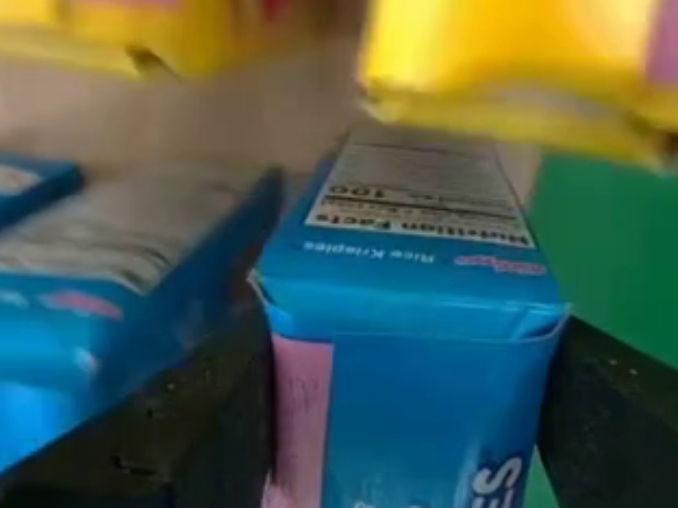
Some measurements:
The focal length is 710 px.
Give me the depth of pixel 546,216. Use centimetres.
24.9 cm.
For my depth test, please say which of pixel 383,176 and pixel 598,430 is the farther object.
Pixel 383,176.
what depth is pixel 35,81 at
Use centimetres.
21.0 cm.
